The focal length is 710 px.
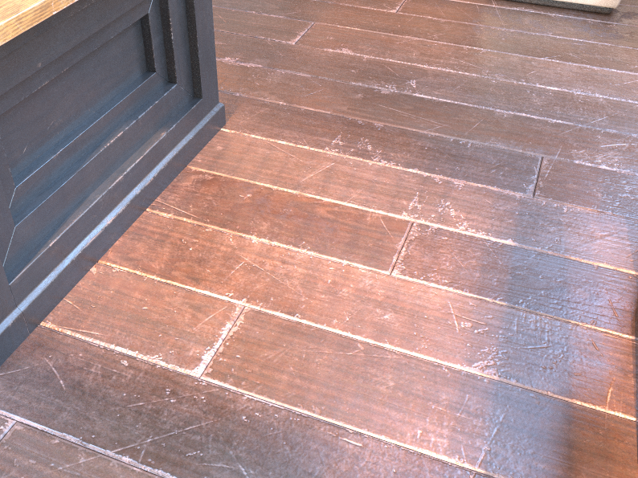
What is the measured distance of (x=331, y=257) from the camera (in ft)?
8.28

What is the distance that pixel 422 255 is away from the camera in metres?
2.55

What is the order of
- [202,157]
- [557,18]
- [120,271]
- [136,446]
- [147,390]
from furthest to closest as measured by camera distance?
[557,18] → [202,157] → [120,271] → [147,390] → [136,446]

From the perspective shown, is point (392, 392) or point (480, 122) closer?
point (392, 392)

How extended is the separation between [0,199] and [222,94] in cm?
160

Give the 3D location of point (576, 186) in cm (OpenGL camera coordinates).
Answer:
(103, 21, -289)

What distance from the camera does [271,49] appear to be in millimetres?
3826

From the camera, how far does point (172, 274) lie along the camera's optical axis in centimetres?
243

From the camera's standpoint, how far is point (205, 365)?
84.1 inches

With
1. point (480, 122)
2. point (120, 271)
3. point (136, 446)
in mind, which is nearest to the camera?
point (136, 446)

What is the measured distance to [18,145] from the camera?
7.02ft

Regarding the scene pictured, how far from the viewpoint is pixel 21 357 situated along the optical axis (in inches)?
84.0

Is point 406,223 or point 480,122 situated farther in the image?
point 480,122

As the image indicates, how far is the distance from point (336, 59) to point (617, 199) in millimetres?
1618

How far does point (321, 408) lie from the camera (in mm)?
2026

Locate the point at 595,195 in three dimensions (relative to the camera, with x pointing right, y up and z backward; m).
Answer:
(1.09, 0.17, -2.85)

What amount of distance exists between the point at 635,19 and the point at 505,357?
2.92m

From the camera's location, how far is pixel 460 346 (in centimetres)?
222

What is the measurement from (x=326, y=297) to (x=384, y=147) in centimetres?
97

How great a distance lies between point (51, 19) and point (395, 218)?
1.39 m

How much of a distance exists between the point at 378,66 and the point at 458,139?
0.77 m

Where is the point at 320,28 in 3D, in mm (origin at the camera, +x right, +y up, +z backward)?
(7, 1210, -4050)

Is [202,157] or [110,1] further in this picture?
[202,157]
